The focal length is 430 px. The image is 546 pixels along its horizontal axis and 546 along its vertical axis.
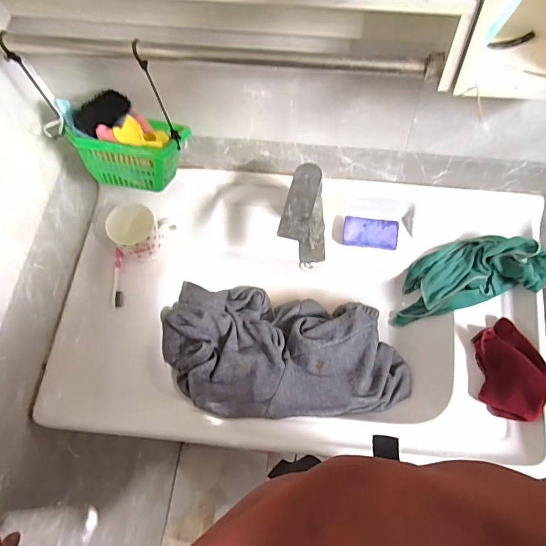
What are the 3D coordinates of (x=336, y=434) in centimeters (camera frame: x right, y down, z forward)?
(10.0, 25.2, 63.8)

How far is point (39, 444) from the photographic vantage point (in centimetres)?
71.3

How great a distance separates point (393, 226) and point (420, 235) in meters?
0.055

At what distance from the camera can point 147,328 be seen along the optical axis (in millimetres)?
792

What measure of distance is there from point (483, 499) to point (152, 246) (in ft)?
2.198

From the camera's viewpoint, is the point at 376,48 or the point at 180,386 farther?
the point at 180,386

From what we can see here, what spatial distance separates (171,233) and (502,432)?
2.180 feet

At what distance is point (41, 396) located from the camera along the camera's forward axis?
2.314ft

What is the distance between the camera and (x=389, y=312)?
2.737ft

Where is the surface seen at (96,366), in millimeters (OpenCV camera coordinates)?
(-291, 160, 735)

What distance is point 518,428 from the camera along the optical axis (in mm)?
609

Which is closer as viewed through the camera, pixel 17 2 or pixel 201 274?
pixel 17 2

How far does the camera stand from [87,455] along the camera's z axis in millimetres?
848

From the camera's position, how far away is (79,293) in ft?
2.578

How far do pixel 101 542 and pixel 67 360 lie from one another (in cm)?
48.2

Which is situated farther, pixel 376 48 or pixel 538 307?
pixel 538 307

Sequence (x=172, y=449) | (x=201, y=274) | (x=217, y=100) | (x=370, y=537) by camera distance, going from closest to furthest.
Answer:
(x=370, y=537) < (x=217, y=100) < (x=201, y=274) < (x=172, y=449)

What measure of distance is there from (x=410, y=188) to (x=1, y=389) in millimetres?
732

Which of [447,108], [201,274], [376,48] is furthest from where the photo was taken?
[201,274]

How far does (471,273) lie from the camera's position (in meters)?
0.725

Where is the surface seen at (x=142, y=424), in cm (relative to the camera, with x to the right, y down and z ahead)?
(-20.3, 24.0, 67.4)

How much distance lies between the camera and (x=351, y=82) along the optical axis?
0.612 m

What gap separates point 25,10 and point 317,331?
1.959 feet
